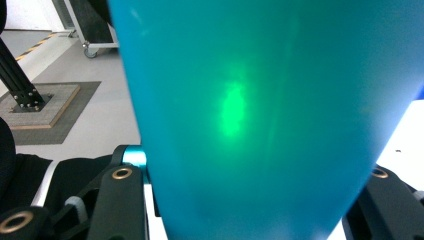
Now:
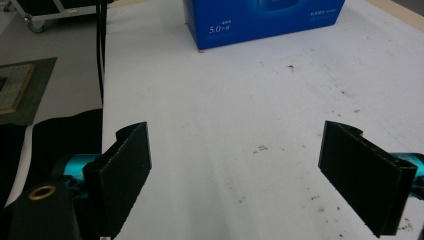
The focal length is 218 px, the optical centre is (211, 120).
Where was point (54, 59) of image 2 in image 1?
[98, 83]
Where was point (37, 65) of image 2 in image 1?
[82, 86]
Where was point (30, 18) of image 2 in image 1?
[87, 45]
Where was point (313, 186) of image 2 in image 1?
out of view
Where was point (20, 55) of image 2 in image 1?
[70, 76]
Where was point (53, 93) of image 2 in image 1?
[89, 115]
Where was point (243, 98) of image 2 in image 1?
hidden
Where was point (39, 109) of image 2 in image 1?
[72, 129]
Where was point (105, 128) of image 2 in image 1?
hidden
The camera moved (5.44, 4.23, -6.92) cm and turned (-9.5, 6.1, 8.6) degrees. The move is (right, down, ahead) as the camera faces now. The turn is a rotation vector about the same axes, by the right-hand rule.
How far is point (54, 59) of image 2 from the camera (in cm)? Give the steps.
Same point in image 1: (98, 83)
Lens distortion: small
With the camera's turn undone = (98, 83) rotated by (9.5, -6.1, -8.6) degrees = (54, 62)
Disparity in y = 62 − 59 = 3 px, too small to triangulate
Estimated depth ≈ 155.2 cm
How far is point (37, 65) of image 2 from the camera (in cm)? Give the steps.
Same point in image 1: (82, 86)
Lens distortion: small
With the camera's turn undone = (82, 86) rotated by (9.5, -6.1, -8.6) degrees = (36, 68)
Disparity in y = 68 − 65 = 3 px, too small to triangulate
Estimated depth ≈ 151.5 cm
